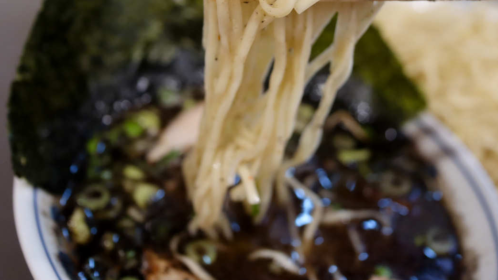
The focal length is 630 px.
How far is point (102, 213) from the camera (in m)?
0.254
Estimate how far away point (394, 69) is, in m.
0.310
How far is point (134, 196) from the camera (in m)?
0.265
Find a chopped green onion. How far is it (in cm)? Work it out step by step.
Position in the image: (79, 226)
Opposite edges: (75, 208), (83, 243)
Span in pixels = sqrt((83 - 75)^2 + (243 - 208)^2) = 36 px
Actual span: about 1.4 cm
Distance = focal length * actual span / span in pixels = 630 * 1.4 / 36 = 24.5 cm
